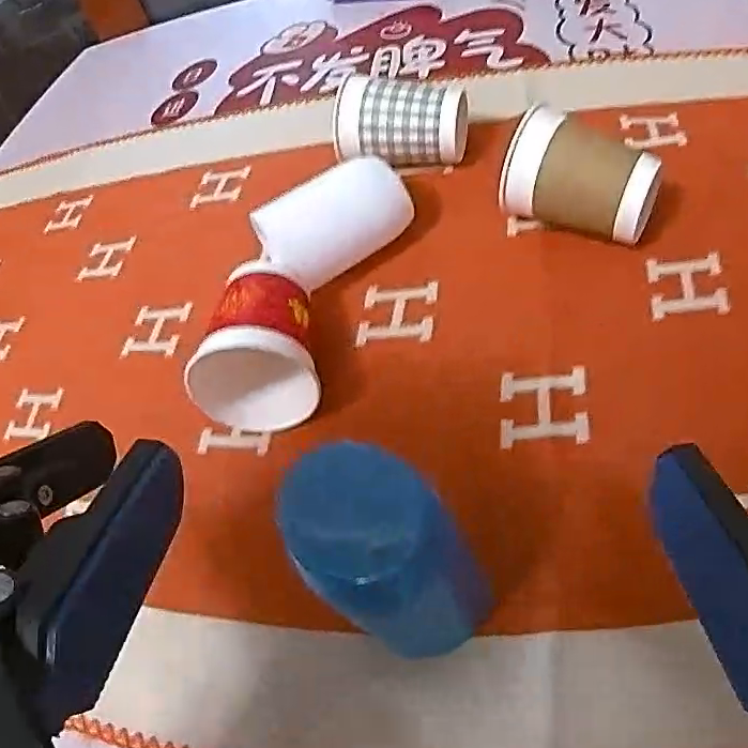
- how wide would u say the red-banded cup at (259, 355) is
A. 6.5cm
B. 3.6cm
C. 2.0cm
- A.
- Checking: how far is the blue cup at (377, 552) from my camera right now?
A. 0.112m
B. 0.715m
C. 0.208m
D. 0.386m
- C.
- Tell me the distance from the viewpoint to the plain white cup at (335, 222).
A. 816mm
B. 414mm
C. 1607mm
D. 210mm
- B.
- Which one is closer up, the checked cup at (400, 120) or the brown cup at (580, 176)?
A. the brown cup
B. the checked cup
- A.
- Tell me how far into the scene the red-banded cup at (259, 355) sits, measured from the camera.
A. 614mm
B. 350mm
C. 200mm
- B.
